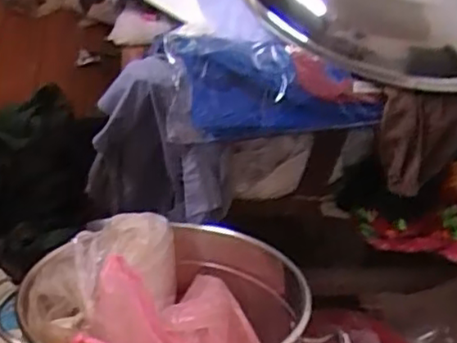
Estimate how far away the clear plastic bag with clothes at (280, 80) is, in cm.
104.6
